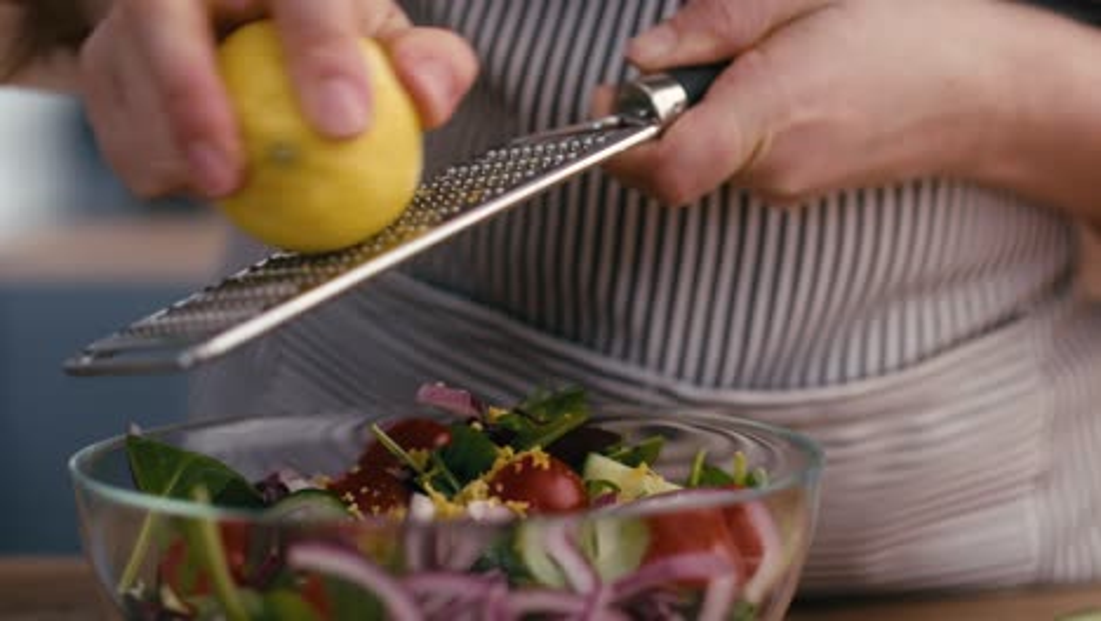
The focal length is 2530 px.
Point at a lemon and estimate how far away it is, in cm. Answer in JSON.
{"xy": [309, 161], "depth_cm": 73.5}
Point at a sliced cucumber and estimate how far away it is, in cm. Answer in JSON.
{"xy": [596, 546], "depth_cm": 68.9}
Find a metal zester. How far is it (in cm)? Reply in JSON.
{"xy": [394, 245], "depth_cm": 73.3}
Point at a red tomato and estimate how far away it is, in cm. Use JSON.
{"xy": [709, 537], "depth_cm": 70.9}
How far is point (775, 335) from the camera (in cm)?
104.6
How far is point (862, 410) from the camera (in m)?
1.06
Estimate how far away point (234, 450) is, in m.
0.85
